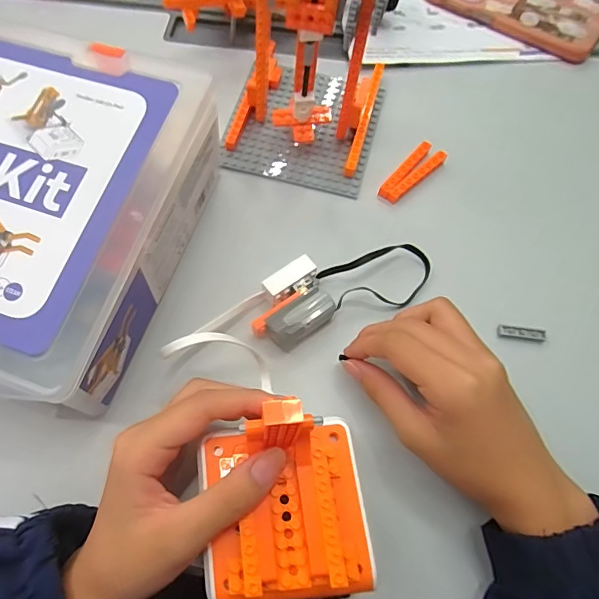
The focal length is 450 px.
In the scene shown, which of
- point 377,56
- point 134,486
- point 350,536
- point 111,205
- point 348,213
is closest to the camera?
point 134,486

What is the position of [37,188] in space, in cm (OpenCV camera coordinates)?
(-15.9, -6.7, 25.3)

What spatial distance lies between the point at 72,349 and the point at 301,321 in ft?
0.494

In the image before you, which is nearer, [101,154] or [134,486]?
[134,486]

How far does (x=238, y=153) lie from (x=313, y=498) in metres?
0.288

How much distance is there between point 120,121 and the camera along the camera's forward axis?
27.9 cm

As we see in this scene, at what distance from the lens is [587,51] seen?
0.470 m

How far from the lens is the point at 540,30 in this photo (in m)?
0.472

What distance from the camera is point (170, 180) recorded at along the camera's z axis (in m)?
0.274

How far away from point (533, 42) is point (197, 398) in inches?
18.57

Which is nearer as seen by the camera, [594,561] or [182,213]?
[594,561]

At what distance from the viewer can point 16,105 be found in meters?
0.275

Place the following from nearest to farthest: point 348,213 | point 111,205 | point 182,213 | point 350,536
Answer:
point 350,536, point 111,205, point 182,213, point 348,213

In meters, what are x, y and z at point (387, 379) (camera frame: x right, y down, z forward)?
(0.053, 0.051, 0.291)

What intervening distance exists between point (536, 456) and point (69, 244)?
0.951 feet

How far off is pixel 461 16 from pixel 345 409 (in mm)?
417

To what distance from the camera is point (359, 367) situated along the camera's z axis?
300 mm

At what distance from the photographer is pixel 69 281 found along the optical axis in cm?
23.6

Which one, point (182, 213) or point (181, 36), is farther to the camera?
point (181, 36)

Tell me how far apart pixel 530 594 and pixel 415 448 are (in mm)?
92

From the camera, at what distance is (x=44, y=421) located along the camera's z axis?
421 millimetres

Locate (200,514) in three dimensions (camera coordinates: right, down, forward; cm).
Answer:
(-4.6, 10.0, 19.8)

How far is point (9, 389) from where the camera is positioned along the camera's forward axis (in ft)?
0.714
